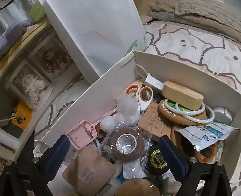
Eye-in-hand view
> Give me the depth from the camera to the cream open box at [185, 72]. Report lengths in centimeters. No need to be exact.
Approximately 18 cm
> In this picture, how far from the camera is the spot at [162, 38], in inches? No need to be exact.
Approximately 17 in
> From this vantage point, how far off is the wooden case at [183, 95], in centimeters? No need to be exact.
Approximately 18 cm
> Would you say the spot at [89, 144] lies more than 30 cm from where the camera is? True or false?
False
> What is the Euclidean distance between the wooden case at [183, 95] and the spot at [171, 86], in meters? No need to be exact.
Approximately 0.03 m
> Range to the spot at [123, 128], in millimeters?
Approximately 159 mm
